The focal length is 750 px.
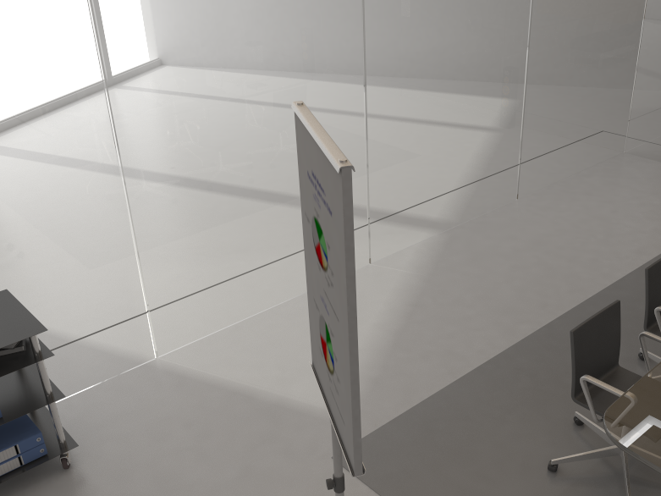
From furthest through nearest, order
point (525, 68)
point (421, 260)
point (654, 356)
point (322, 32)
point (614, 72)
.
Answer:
1. point (614, 72)
2. point (525, 68)
3. point (421, 260)
4. point (322, 32)
5. point (654, 356)

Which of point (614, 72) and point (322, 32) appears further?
point (614, 72)

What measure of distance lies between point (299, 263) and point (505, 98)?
2417 mm

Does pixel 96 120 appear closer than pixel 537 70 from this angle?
Yes

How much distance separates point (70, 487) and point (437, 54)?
390 centimetres

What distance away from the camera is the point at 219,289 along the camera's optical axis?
5.08 m

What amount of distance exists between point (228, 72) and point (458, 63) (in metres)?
2.11

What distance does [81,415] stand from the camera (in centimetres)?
444

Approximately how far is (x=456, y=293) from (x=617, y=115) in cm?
347

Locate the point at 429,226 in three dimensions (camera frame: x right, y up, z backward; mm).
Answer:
(836, 182, -6305)

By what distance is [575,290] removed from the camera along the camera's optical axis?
5.44 meters

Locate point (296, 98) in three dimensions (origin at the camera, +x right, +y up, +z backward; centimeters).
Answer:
(-22, 98, -499)

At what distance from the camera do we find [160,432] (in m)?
4.26

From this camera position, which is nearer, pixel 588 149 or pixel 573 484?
pixel 573 484

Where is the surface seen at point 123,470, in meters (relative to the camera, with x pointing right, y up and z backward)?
(-1.09, -1.18, -3.99)

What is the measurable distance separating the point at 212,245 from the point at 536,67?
11.2 feet

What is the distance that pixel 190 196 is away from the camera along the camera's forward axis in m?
4.71

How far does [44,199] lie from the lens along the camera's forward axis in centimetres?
413

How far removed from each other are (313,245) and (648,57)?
20.5ft

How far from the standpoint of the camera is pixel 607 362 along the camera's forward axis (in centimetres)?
378

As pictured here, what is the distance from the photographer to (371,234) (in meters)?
5.88

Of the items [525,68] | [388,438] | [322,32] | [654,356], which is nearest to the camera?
[388,438]

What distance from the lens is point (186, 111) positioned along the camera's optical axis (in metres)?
4.51
